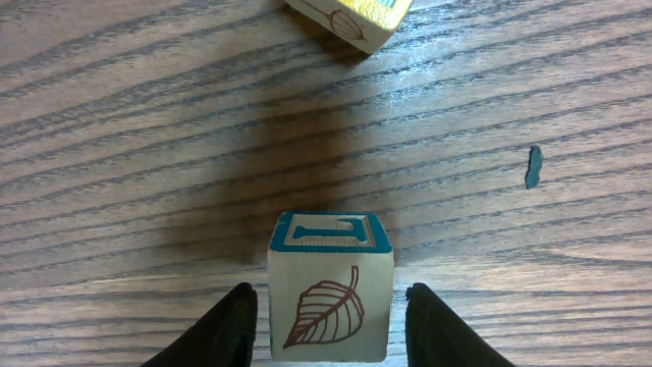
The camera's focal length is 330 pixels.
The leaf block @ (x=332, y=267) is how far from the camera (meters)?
0.075 m

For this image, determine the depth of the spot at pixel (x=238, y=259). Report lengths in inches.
4.3 in

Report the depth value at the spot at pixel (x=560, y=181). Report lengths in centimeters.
10.2 cm

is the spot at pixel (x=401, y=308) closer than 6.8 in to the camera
yes

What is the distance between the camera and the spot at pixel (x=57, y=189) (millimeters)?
104 mm

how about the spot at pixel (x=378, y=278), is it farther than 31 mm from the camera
yes

